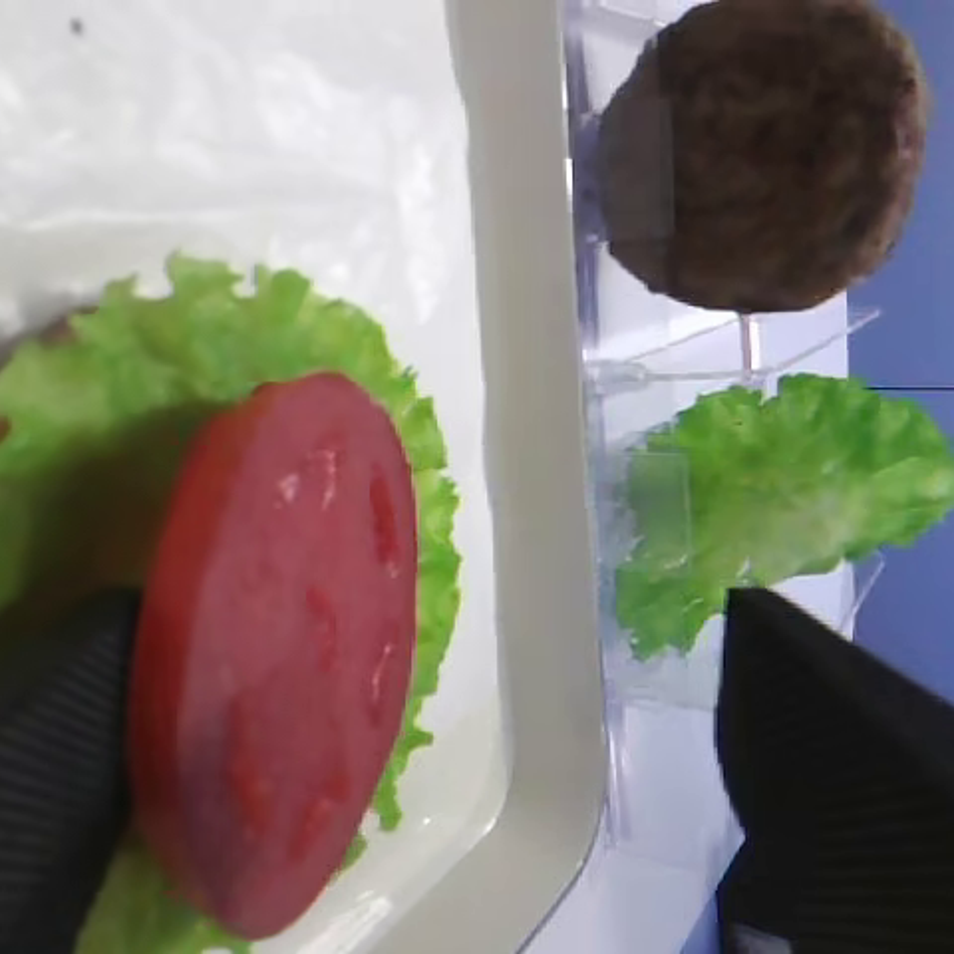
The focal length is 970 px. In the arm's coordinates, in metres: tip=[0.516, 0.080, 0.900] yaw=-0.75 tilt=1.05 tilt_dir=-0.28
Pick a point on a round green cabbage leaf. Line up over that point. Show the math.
Round green cabbage leaf: at (56, 398)
Going straight down, the gripper lands at: (311, 640)
Gap right in the picture ~ -0.022 m
Gap up in the picture ~ 0.033 m
Picture right, in the arm's axes = (cos(yaw), sin(yaw)) = (cos(-0.75), sin(-0.75)) = (0.732, -0.682)
Picture up, in the arm's axes = (-sin(yaw), cos(yaw)) = (0.682, 0.732)
Move = gap right * picture right + gap up * picture up = -0.022 * (0.732, -0.682) + 0.033 * (0.682, 0.732) = (0.006, 0.039) m
Goal = tip + move = (0.516, 0.080) + (0.006, 0.039) = (0.522, 0.119) m
Length of the move = sqrt(0.006**2 + 0.039**2) = 0.039 m
Lined up already (within 0.02 m)? 0.039 >= 0.02, so no
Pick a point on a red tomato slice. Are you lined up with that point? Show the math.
Red tomato slice: at (275, 656)
Going straight down, the gripper lands at: (311, 640)
Gap right in the picture ~ -0.009 m
Gap up in the picture ~ 0.000 m
Picture right, in the arm's axes = (cos(yaw), sin(yaw)) = (cos(-0.75), sin(-0.75)) = (0.732, -0.682)
Picture up, in the arm's axes = (-sin(yaw), cos(yaw)) = (0.682, 0.732)
Move = gap right * picture right + gap up * picture up = -0.009 * (0.732, -0.682) + 0.000 * (0.682, 0.732) = (-0.007, 0.006) m
Goal = tip + move = (0.516, 0.080) + (-0.007, 0.006) = (0.509, 0.086) m
Length of the move = sqrt((-0.007)**2 + 0.006**2) = 0.009 m
Lined up (within 0.02 m)? 0.009 < 0.02, so yes
